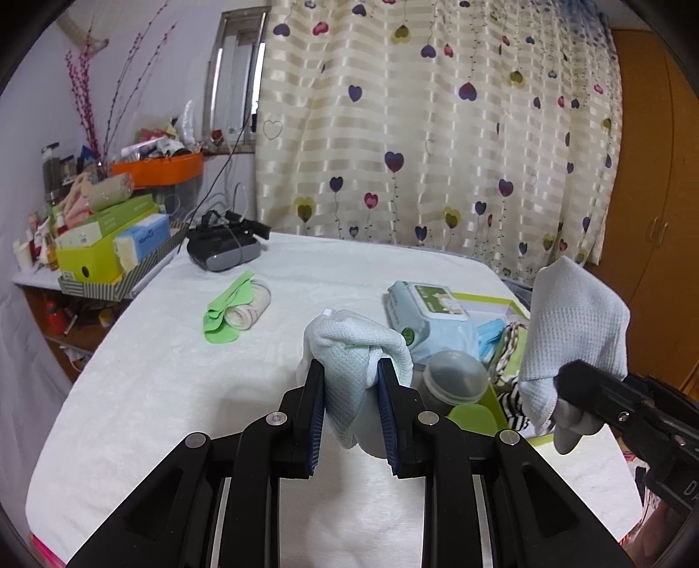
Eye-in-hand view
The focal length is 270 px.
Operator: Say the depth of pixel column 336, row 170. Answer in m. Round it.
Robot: 0.68 meters
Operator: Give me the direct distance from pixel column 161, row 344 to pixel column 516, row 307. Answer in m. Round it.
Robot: 0.58 meters
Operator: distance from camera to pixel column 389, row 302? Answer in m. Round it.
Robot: 0.41 meters
